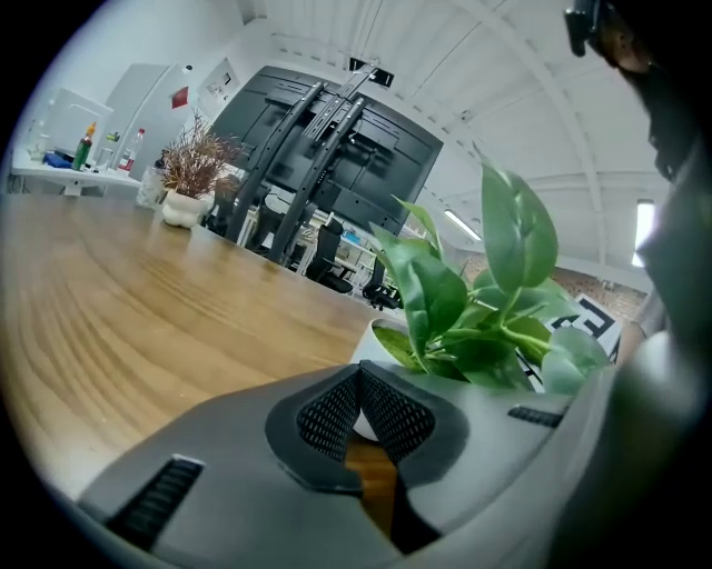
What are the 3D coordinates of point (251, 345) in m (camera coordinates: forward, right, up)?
(0.157, -0.113, -0.066)

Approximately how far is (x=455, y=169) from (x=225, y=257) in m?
3.451

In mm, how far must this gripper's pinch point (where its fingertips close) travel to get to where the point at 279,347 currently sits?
122

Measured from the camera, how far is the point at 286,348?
0.601 ft

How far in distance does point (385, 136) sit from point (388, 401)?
901 mm

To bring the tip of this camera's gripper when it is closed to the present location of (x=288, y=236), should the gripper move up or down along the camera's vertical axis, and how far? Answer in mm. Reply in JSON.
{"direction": "up", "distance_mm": 240}

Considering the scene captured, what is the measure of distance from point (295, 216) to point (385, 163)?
511 mm

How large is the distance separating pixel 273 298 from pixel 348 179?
0.675 m

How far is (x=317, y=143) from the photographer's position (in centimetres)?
61.9

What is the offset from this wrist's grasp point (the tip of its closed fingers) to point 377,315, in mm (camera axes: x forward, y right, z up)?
(383, 52, -42)

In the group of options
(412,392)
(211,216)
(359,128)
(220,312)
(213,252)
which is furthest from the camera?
(211,216)

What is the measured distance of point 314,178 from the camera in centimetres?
57.5

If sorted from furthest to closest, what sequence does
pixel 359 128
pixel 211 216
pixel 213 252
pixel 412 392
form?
1. pixel 211 216
2. pixel 359 128
3. pixel 213 252
4. pixel 412 392

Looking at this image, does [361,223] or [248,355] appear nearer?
[248,355]

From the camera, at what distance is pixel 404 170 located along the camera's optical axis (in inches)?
29.13

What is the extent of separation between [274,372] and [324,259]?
76.13 inches

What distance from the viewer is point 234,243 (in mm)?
434

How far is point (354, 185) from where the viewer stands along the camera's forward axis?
0.715 meters

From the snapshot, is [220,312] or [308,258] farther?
[308,258]

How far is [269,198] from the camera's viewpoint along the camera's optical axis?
1.412 metres

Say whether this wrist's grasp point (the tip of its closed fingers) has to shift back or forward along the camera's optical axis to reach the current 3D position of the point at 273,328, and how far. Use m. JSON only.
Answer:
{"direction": "forward", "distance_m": 0.094}

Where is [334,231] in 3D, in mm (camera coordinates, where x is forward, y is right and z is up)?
(2135, -305, 678)

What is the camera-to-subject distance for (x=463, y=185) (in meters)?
2.656

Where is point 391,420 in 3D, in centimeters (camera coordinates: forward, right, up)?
(7.5, 1.8, -7.4)

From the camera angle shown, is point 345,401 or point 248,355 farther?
point 248,355

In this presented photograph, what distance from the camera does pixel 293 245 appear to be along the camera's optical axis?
183.4 cm

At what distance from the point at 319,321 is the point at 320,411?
8.84 inches
